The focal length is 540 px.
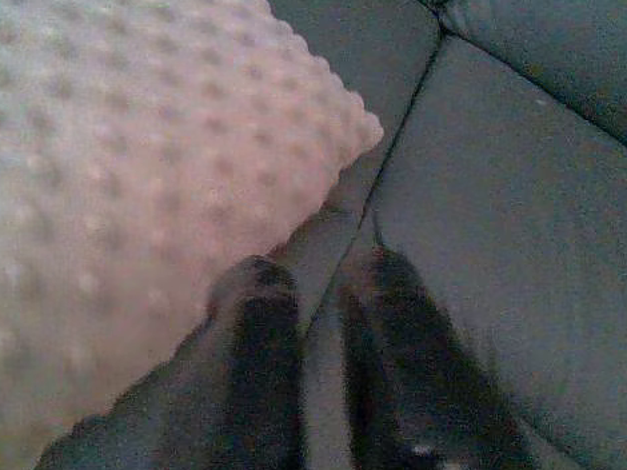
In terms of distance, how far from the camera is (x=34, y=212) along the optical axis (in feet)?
0.474

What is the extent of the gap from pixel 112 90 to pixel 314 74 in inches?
4.33

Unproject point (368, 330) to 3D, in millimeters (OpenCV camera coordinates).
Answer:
(7, 13, 72)

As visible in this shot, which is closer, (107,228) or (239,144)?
(107,228)

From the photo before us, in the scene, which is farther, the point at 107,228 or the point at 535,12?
the point at 535,12

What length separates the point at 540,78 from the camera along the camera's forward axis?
497mm

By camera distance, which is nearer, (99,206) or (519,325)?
(99,206)

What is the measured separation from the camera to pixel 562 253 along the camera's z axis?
0.378 metres

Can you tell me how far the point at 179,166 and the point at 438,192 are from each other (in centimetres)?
21.2

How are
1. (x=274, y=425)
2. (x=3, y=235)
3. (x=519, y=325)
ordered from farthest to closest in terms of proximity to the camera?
(x=519, y=325), (x=3, y=235), (x=274, y=425)

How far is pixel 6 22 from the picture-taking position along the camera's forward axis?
17.2 cm

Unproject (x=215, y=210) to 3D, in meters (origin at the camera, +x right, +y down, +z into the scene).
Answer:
(-0.036, -0.009, 0.192)

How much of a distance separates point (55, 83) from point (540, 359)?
0.967ft

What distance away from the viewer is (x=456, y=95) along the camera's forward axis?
1.400 ft

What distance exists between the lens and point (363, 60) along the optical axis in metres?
0.391

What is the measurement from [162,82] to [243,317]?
15.3cm

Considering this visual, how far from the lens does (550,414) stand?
315 millimetres

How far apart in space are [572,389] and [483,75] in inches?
10.38

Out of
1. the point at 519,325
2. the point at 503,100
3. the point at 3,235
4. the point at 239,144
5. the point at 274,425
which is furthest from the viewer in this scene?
the point at 503,100

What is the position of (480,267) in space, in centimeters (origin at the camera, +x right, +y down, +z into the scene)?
(10.2, 2.0, 33.7)

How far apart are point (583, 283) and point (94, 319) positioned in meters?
0.330

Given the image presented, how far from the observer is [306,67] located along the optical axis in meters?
0.261

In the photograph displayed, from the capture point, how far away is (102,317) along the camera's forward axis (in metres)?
0.153
